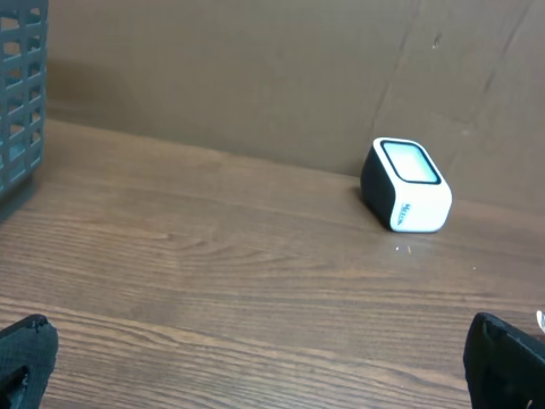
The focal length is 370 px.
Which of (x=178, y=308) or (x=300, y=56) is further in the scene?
(x=300, y=56)

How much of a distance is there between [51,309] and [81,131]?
382mm

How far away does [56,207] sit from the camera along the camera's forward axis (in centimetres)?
39.2

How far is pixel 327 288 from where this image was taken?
1.222ft

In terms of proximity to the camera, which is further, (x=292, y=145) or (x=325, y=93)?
(x=292, y=145)

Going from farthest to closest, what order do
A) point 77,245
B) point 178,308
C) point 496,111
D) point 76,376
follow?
point 496,111 → point 77,245 → point 178,308 → point 76,376

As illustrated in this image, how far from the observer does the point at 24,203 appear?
0.38 metres

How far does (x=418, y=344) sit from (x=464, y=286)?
5.14 inches

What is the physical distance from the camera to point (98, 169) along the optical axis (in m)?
0.48

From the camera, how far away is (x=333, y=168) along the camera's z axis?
2.072 ft

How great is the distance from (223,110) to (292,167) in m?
0.15

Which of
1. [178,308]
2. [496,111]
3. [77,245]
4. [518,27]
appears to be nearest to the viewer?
[178,308]

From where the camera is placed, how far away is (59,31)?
0.54 meters

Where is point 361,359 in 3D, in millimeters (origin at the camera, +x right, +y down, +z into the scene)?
(72, 127, 305)

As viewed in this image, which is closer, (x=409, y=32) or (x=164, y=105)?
(x=409, y=32)

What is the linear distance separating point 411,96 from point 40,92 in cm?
49.5

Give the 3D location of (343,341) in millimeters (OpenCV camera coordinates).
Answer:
(60, 117, 317)

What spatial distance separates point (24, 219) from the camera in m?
0.36

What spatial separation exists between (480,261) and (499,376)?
447mm

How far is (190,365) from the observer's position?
267 mm

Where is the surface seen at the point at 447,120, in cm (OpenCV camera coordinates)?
(27.1, -13.0, 58.8)

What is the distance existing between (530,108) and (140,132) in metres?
0.62

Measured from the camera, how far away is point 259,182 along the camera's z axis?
546 mm
